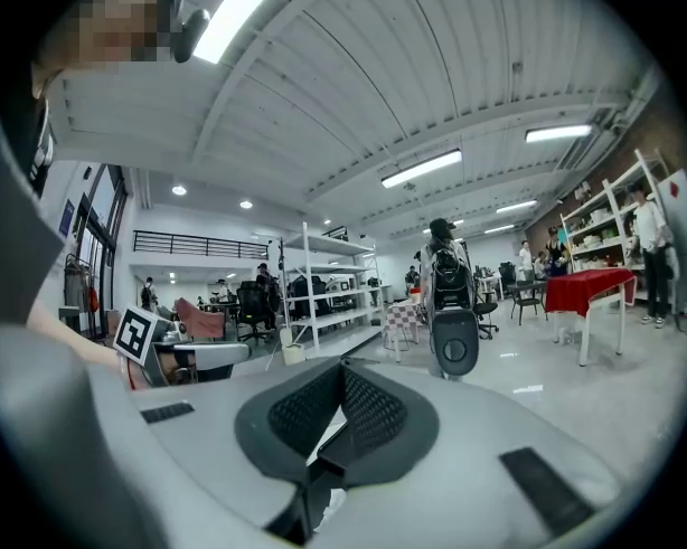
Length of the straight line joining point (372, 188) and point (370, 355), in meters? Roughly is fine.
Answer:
Approx. 3.1 metres
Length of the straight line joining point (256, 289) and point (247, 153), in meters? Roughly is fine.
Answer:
Approx. 2.4 metres
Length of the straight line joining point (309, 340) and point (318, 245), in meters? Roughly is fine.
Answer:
Approx. 1.7 metres
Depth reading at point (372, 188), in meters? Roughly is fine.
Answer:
Approx. 3.2 metres
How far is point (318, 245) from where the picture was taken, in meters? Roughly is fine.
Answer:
Approx. 2.9 metres
